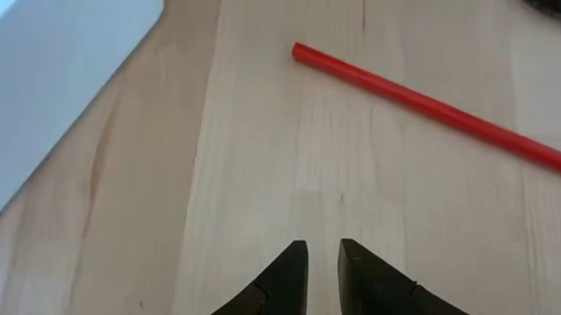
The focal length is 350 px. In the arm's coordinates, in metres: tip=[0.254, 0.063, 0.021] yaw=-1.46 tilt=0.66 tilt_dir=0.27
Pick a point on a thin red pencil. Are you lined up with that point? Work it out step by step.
Thin red pencil: pixel (500, 137)
Where the gripper would land if it went straight down: (328, 266)
Offset right in the image ~ 0.074 m
Offset up in the image ~ 0.051 m
Image right, in the arm's axes = (cos(yaw), sin(yaw)) = (cos(-1.46), sin(-1.46)) = (0.111, -0.994)
Image up, in the arm's axes = (-sin(yaw), cos(yaw)) = (0.994, 0.111)
Move = offset right * image right + offset up * image up = 0.074 * (0.111, -0.994) + 0.051 * (0.994, 0.111) = (0.059, -0.068) m
Target = tip + move = (0.254, 0.063) + (0.059, -0.068) = (0.313, -0.005) m
Distance to move = sqrt(0.059**2 + (-0.068)**2) = 0.090 m
Lined up (within 0.02 m)? 0.090 >= 0.02, so no
